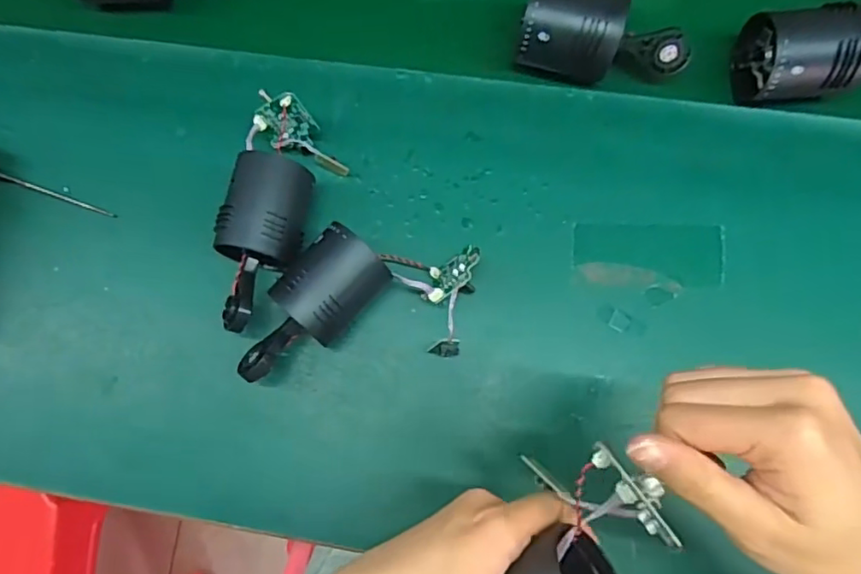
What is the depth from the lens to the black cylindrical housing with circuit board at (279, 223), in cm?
40.3
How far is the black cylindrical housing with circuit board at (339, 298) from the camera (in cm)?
39.0
